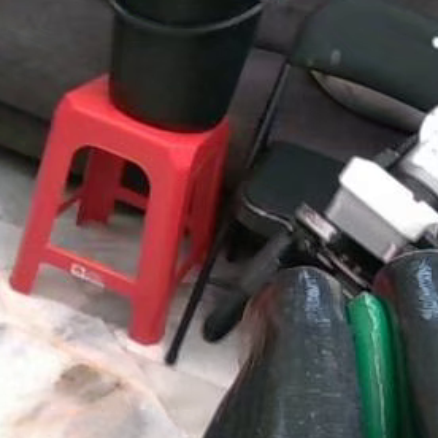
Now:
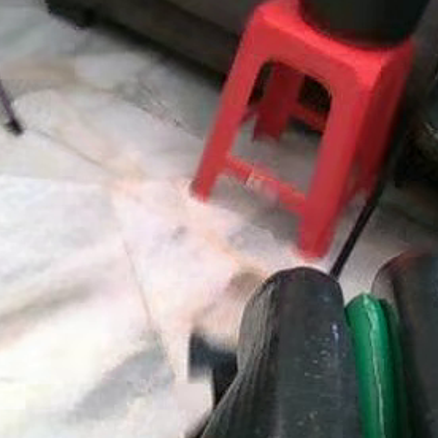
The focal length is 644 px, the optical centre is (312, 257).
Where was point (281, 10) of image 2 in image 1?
[90, 97]
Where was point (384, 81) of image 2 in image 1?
[202, 161]
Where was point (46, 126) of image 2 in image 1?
out of view
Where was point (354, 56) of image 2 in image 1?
[169, 139]
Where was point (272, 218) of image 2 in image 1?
[101, 305]
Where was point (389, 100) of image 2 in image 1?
[211, 178]
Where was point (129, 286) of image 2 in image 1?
out of view
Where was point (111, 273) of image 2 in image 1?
out of view
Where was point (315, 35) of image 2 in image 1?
[128, 120]
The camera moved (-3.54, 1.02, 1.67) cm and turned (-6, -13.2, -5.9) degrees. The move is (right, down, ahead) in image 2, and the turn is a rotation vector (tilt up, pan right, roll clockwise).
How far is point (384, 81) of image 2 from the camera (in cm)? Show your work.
In image 1: (202, 161)
Lens distortion: small
Corrected for the turn = (202, 161) rotated by (6, 13.2, 5.9) degrees = (365, 89)
Shift in x = 365 - 384 = -19 px
Pixels from centre = 365 - 312 = 53 px
Depth = (focal length * move right - pixels from centre * move ahead) / shift = (644 * (-3.54) - 53 * 1.67) / (-19) = (-2279.76 - 88.51) / (-19) = -2368.27 / (-19) = 124.6 cm
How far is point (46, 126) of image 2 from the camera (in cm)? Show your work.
In image 1: out of view, so can't triangulate
Depth by eye ~ 140.2 cm
